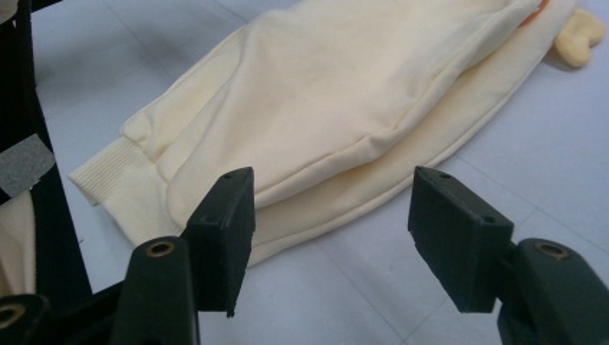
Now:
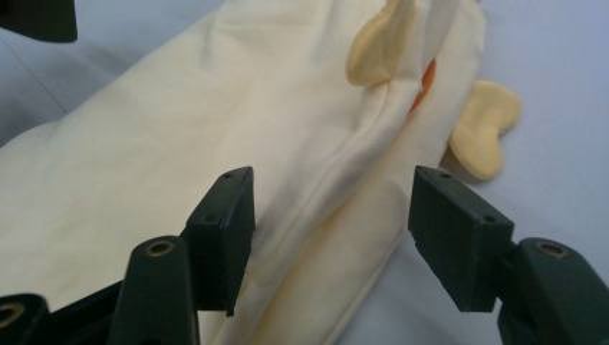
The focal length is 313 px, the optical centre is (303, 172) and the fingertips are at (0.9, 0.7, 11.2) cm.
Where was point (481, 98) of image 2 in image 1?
[579, 19]
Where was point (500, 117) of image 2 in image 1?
[591, 33]
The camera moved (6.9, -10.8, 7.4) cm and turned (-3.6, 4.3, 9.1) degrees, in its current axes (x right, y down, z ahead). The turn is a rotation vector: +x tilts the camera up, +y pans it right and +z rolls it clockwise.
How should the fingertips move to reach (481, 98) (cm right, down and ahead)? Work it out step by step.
Match in image 1: (579, 19)
Lens distortion: small
Without the rotation = (579, 19) rotated by (3.6, -4.3, -9.1) degrees = (521, -36)
Parallax in y = -36 − 98 = -134 px
Pixels from centre = -36 − 172 = -208 px
Depth = (focal length × move down − pixels from centre × move ahead) / parallax = (313 × (-10.8) − (-208) × 7.4) / (-134) = (-3380.4 − (-1539.2)) / (-134) = -1841.2 / (-134) = 13.7 cm
Right of the camera = (x − centre x) × depth / focal length = (481 − 303) × 13.7 / 313 = 7.8 cm
Down from the camera = (y − centre y) × depth / focal length = (98 − 172) × 13.7 / 313 = -3.2 cm
Offset = (right, down, depth) − fingertips = (7.8, -3.2, 13.7) − (0.9, 0.7, 11.2) = (6.9, -3.9, 2.5) cm
Between the fingers? no
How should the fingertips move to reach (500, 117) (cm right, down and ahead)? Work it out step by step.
Match in image 1: (591, 33)
Lens distortion: small
Without the rotation = (591, 33) rotated by (3.6, -4.3, -9.1) degrees = (533, -23)
Parallax in y = -23 − 117 = -140 px
Pixels from centre = -23 − 172 = -195 px
Depth = (focal length × move down − pixels from centre × move ahead) / parallax = (313 × (-10.8) − (-195) × 7.4) / (-140) = (-3380.4 − (-1443)) / (-140) = -1937.4 / (-140) = 13.8 cm
Right of the camera = (x − centre x) × depth / focal length = (500 − 303) × 13.8 / 313 = 8.7 cm
Down from the camera = (y − centre y) × depth / focal length = (117 − 172) × 13.8 / 313 = -2.4 cm
Offset = (right, down, depth) − fingertips = (8.7, -2.4, 13.8) − (0.9, 0.7, 11.2) = (7.8, -3.1, 2.6) cm
Between the fingers? no
